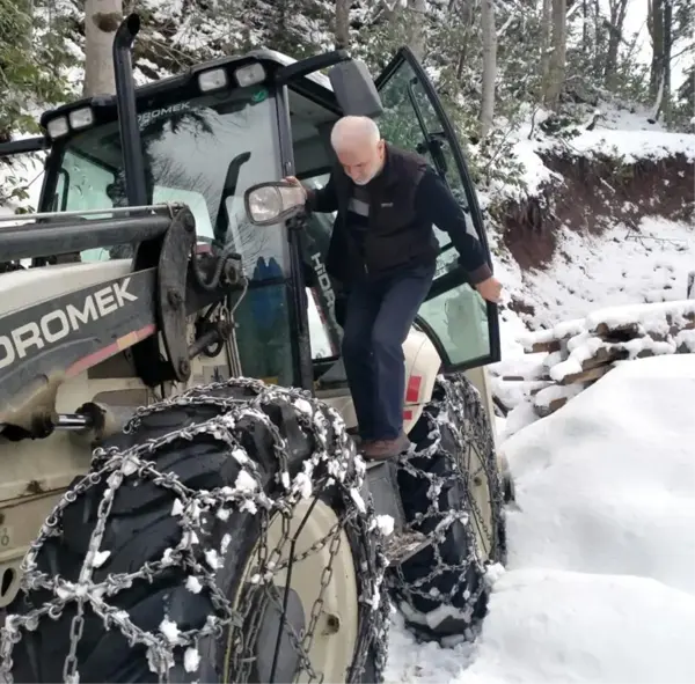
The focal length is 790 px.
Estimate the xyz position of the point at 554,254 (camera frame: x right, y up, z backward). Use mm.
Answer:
(4324, 1841, -16516)

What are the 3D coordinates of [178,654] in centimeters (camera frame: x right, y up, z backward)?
(-33, -61, -153)

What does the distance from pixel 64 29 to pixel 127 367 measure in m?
9.56

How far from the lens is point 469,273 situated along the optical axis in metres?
3.11

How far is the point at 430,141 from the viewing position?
352 cm

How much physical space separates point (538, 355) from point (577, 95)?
51.5ft

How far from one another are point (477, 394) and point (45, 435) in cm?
278

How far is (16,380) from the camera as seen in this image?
1.75 metres

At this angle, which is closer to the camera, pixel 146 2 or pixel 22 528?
pixel 22 528

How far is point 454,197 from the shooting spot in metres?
3.33

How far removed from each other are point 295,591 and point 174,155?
174 cm

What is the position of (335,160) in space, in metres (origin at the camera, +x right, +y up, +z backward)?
(-0.05, 0.80, -3.48)

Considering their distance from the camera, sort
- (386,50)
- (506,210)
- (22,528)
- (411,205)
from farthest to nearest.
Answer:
1. (506,210)
2. (386,50)
3. (411,205)
4. (22,528)

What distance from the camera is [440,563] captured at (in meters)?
3.38

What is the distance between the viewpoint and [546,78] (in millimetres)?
17625

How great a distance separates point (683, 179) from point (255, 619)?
2069 cm

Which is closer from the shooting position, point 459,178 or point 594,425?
point 459,178

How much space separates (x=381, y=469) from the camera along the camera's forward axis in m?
3.29

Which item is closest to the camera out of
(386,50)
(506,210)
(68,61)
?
(68,61)

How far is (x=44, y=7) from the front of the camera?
10852 mm

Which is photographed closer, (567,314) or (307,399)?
(307,399)

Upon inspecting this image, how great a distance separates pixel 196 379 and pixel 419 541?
1207 mm

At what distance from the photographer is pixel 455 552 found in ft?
11.1
